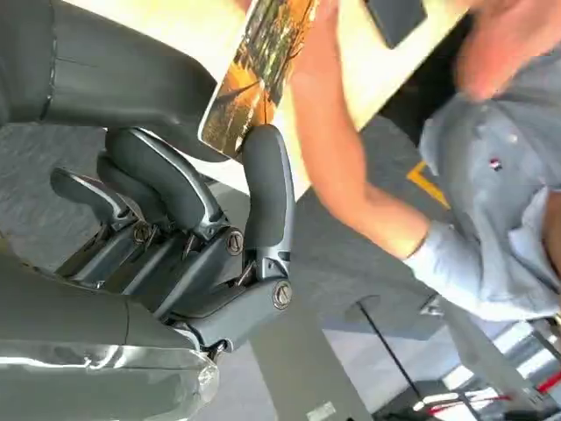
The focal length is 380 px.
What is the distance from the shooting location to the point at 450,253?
46.1 centimetres

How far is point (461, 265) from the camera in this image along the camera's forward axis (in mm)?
458

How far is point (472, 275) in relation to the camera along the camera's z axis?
1.495 feet

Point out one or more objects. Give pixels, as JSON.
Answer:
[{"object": "orange-patterned card", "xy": [259, 71]}]

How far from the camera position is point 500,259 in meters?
0.446

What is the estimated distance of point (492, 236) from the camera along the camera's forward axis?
1.492 feet
